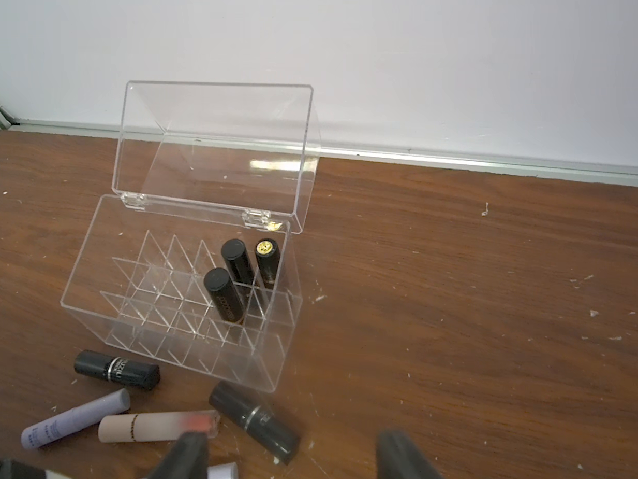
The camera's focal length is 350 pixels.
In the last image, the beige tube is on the left.
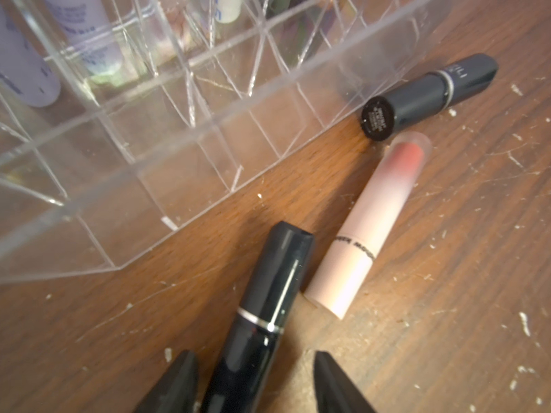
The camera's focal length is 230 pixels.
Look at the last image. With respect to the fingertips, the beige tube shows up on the right side of the frame.
